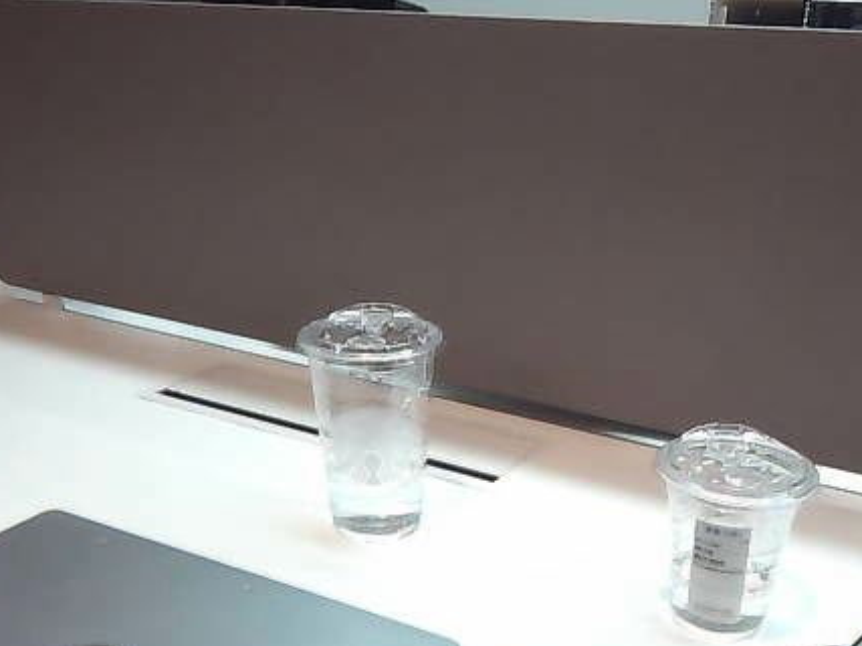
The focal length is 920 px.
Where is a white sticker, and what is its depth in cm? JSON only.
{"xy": [717, 572], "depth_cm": 53.3}
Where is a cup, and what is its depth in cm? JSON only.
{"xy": [739, 485], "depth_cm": 51.7}
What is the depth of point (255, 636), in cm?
50.9
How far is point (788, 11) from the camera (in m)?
3.418
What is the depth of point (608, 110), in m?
0.709
